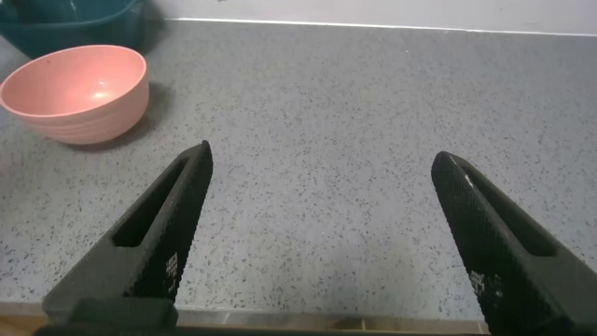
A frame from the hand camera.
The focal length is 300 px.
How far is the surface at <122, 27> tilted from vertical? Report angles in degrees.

23 deg

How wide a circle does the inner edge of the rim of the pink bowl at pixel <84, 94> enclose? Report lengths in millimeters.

135 millimeters

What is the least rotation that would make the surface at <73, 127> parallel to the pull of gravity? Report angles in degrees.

15 deg

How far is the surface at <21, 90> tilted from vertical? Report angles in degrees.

22 deg

